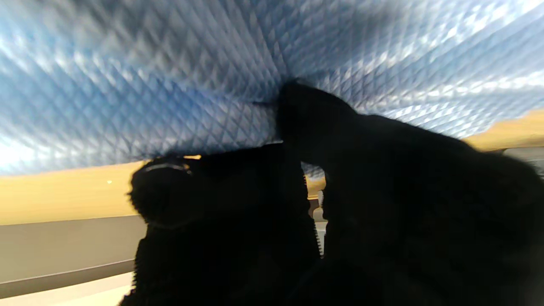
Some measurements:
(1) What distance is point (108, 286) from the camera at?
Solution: ~18.9 inches
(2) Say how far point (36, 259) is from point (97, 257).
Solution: ~4.1 inches
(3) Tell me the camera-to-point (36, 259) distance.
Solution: ~18.0 inches
